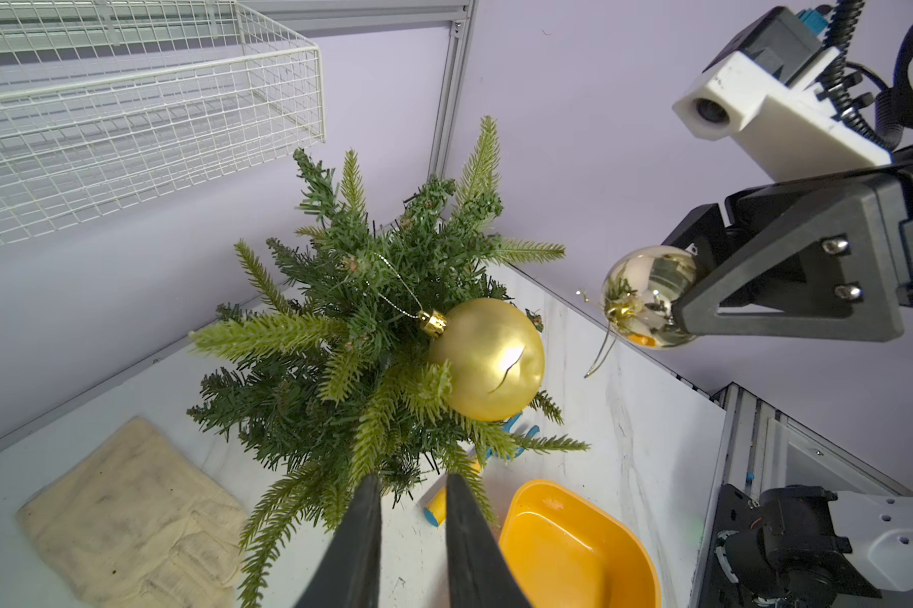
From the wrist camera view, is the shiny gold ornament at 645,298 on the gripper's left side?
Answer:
no
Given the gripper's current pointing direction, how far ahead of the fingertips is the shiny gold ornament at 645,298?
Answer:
For the fingertips to be even with the shiny gold ornament at 645,298, the arm must advance 115 mm.
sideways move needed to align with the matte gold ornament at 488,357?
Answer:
The lateral shift required before the jaws line up with the matte gold ornament at 488,357 is 31 mm to the right.
